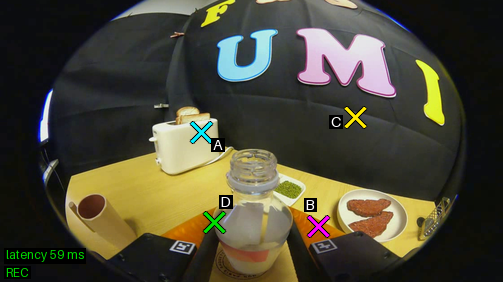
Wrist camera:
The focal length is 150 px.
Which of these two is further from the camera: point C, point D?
Point C is further away.
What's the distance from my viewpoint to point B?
8.9 cm.
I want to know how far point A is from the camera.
Depth: 44.2 cm.
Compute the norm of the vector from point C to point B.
~40.2 cm
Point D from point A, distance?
My estimate is 38.1 cm.
